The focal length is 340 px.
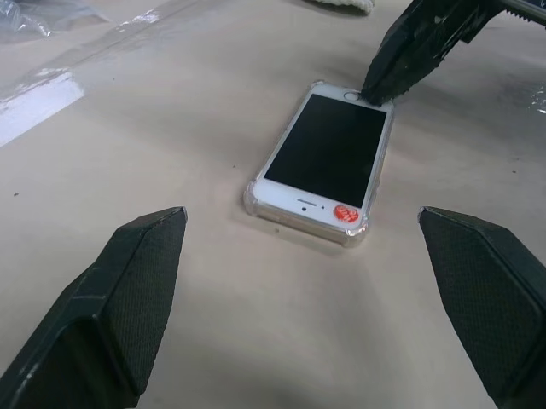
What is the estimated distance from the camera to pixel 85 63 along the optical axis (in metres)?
0.233

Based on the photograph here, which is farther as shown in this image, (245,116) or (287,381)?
(245,116)

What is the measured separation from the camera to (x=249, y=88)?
0.719ft

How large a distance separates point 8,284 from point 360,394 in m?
0.123

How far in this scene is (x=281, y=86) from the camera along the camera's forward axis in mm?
223

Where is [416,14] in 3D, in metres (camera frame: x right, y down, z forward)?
(0.082, -0.110, 0.191)

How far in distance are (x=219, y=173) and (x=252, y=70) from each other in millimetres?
108

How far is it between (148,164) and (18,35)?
16.7cm

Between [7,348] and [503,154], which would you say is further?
[503,154]

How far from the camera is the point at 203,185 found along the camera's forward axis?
0.157 m

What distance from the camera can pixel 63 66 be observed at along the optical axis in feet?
0.746

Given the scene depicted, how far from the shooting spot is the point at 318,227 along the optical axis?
0.470ft

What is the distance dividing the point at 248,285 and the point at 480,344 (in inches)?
2.98

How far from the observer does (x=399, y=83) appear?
0.667 ft

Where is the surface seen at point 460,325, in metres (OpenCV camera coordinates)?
(0.045, 0.029, 0.081)

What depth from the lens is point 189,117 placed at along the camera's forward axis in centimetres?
19.3
